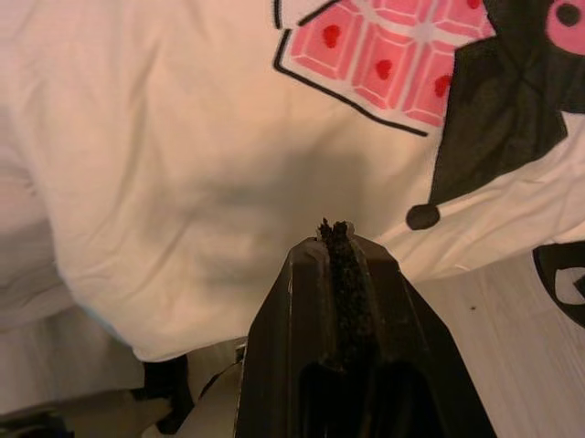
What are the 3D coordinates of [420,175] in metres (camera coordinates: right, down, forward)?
(0.073, -0.023, 0.211)

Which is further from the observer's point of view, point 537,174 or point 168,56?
point 537,174

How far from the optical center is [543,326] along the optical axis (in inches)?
25.50

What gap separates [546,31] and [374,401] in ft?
0.69

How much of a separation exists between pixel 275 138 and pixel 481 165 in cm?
13.6

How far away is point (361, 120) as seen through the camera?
0.589 feet

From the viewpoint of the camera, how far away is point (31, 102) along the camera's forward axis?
0.13 meters

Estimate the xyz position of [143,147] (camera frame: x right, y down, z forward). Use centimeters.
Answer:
(-5.6, -2.6, 13.9)

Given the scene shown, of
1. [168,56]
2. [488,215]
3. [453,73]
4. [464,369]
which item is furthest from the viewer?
[488,215]

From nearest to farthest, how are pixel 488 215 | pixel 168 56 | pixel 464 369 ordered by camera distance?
pixel 464 369 → pixel 168 56 → pixel 488 215

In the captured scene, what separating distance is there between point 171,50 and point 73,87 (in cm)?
3.8

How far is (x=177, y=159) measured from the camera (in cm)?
14.1

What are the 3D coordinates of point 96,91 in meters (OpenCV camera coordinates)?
(-0.071, -0.046, 0.135)

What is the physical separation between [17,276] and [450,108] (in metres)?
0.30

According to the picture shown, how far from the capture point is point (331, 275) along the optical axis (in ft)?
0.26

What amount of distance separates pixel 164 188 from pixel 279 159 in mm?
49

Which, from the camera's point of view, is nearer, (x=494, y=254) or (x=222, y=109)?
(x=222, y=109)

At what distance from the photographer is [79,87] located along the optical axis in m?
0.13

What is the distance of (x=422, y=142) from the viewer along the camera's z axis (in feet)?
0.67

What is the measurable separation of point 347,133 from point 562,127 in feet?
0.46

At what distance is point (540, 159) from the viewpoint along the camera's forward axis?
0.23 m

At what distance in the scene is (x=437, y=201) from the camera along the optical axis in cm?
22.2

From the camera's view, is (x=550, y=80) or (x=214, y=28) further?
(x=550, y=80)
